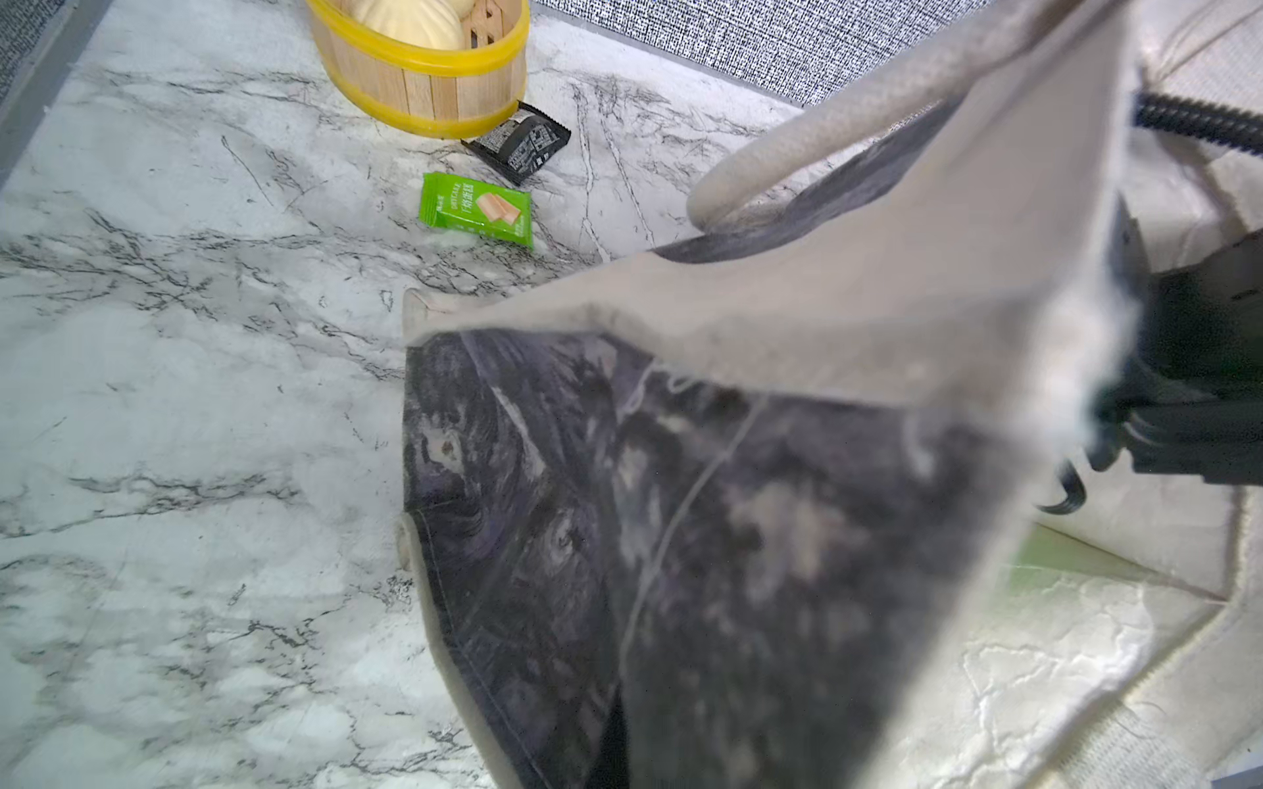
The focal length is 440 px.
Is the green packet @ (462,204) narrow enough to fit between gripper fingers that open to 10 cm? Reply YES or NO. YES
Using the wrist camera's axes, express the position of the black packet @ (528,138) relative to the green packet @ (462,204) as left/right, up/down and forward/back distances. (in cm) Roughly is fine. right 4 cm / up 7 cm / forward 3 cm
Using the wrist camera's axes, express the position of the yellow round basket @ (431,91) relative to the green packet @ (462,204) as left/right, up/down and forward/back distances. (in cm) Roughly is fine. left 2 cm / up 8 cm / back 1 cm
